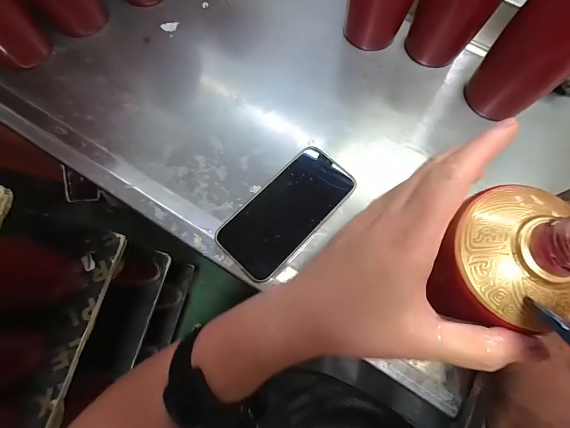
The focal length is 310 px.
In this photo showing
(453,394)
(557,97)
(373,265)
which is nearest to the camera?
(373,265)

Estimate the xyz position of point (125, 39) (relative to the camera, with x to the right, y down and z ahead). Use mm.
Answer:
(-213, -231, 407)

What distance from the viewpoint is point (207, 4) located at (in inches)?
16.87

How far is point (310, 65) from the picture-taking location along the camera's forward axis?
0.409 m

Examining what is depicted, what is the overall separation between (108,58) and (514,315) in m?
0.490

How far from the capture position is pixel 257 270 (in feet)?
0.987

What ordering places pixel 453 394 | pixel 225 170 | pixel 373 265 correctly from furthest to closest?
1. pixel 225 170
2. pixel 453 394
3. pixel 373 265

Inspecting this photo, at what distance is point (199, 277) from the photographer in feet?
3.064

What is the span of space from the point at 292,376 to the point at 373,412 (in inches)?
4.33

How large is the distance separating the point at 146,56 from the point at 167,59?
0.092 feet

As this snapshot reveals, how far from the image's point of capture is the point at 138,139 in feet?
1.206

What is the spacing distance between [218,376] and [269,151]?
0.826 feet

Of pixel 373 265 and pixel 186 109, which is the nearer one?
pixel 373 265

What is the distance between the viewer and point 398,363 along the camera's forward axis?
0.968 feet

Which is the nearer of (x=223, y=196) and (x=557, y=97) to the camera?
(x=223, y=196)

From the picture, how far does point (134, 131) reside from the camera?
0.371 meters

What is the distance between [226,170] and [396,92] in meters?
0.245

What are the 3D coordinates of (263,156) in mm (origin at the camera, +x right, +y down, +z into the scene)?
(-25, -70, 368)

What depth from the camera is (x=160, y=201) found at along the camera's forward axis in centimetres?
34.2

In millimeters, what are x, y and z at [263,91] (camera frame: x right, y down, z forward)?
(-27, -156, 390)

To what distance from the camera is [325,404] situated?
14.35 inches

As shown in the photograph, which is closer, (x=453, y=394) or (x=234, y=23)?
(x=453, y=394)
